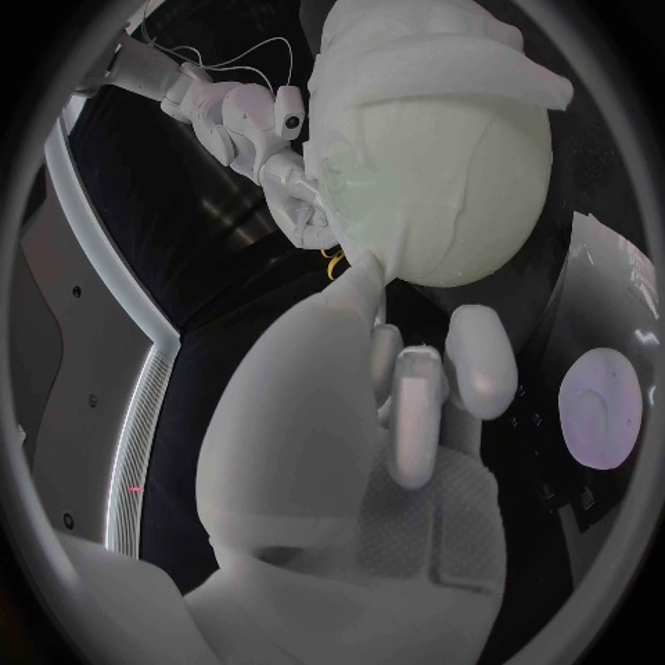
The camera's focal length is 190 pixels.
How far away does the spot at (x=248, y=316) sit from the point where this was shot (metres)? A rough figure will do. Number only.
1.01

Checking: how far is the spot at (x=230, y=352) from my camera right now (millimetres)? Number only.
919

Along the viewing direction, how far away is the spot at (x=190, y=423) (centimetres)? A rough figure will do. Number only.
77

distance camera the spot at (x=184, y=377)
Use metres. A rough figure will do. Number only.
0.98

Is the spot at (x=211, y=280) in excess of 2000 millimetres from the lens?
Nope.

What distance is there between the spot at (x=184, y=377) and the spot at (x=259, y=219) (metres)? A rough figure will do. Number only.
0.91

